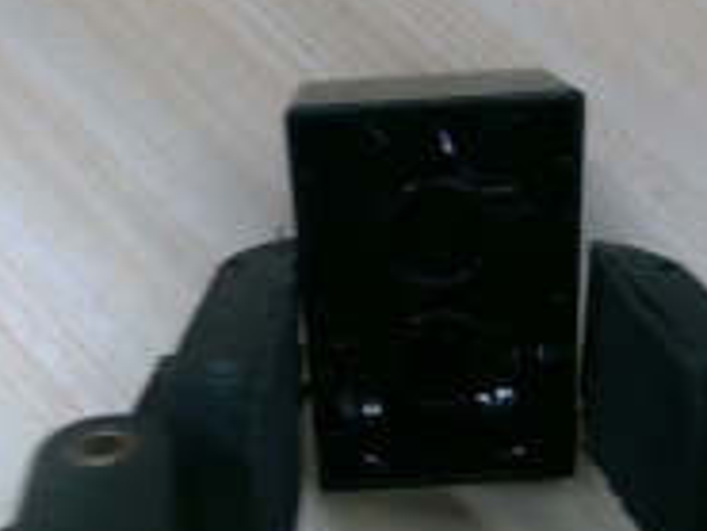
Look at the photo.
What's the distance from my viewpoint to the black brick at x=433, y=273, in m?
0.087 meters.
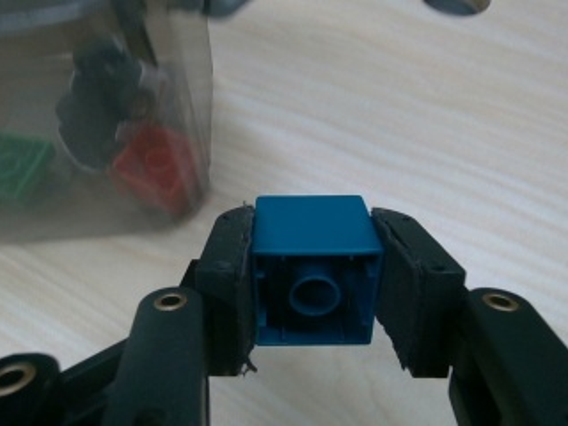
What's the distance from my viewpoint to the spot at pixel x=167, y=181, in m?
0.160 meters.
